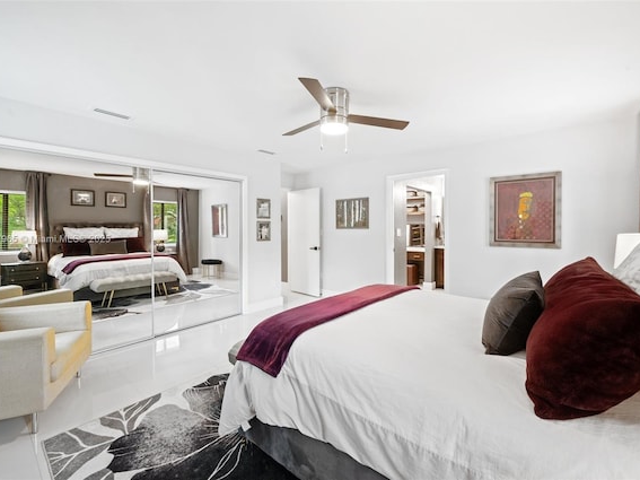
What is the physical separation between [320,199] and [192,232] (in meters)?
2.53

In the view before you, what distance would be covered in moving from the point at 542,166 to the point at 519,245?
992mm

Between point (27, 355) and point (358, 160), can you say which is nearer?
point (27, 355)

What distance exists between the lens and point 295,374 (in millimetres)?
1621

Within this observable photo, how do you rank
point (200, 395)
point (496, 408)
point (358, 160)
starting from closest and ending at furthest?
point (496, 408), point (200, 395), point (358, 160)

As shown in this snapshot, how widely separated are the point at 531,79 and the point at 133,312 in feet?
15.5

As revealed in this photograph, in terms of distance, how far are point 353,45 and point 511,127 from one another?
2.51 metres

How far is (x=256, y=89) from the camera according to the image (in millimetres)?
2684

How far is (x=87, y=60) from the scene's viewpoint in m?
2.26

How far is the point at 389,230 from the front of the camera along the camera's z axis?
5133mm

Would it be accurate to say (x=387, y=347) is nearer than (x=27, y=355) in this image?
Yes

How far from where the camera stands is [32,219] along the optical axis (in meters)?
3.10

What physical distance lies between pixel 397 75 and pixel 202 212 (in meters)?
3.16

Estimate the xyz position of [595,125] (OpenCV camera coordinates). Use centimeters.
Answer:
(305, -126, 340)

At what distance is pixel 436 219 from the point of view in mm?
6912

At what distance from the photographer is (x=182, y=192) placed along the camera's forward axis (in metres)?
4.24

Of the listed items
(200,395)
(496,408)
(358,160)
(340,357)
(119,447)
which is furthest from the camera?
(358,160)

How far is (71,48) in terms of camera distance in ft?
6.93

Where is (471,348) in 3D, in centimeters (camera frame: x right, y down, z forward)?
(76, 54, 155)

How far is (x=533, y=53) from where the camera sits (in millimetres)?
2106

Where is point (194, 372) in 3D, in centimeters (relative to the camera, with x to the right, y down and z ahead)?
(-115, 122, 293)

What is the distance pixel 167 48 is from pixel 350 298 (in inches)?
85.6

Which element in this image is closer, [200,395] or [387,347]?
[387,347]
